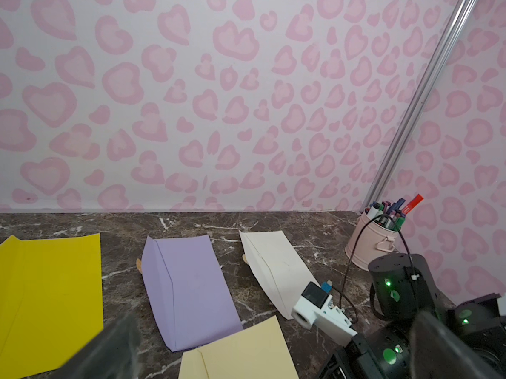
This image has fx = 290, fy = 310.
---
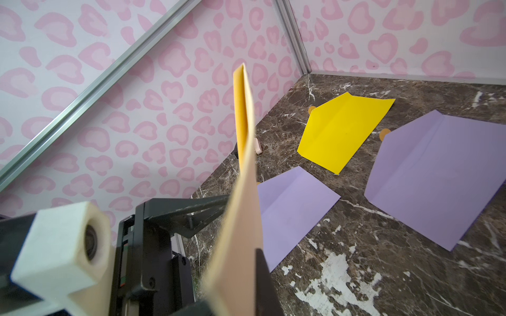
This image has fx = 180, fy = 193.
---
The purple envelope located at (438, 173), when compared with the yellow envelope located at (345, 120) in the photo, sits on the right.
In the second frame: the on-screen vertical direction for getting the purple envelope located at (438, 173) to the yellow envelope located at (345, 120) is up
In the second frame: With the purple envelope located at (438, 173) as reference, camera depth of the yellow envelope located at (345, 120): farther.
